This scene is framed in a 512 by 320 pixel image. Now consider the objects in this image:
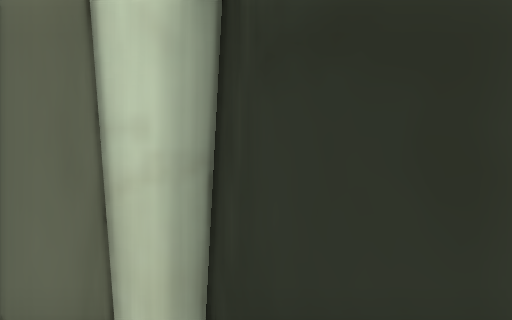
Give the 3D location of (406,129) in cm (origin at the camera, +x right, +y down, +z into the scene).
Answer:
(3.4, -0.7, 7.6)

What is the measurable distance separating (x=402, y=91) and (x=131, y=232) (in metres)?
0.312

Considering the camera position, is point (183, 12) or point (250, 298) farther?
point (183, 12)

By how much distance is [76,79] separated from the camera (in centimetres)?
20.5

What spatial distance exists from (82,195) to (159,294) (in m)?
0.198

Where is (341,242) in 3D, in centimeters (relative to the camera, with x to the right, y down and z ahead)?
(2.6, 2.5, 10.4)

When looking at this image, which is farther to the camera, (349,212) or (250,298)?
(250,298)

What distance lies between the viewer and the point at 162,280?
1.195 ft

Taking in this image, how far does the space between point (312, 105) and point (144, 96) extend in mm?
206

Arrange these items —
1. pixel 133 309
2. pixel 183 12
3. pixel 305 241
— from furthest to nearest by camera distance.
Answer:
pixel 133 309
pixel 183 12
pixel 305 241

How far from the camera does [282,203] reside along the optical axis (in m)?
0.152

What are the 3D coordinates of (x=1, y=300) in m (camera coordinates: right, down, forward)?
(-0.077, 0.043, 0.102)

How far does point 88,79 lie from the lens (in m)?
0.243

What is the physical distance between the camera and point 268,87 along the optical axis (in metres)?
0.168

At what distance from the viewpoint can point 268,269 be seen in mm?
172

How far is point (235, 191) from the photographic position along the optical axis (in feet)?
0.791

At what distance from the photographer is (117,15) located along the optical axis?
10.25 inches

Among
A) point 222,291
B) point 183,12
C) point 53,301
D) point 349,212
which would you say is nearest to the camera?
point 349,212

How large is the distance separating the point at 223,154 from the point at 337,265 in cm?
18.7

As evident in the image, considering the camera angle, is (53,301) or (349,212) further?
(53,301)

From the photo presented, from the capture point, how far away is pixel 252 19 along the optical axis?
19.3 centimetres

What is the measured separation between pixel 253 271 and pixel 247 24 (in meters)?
0.148

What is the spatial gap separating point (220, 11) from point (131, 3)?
0.070m
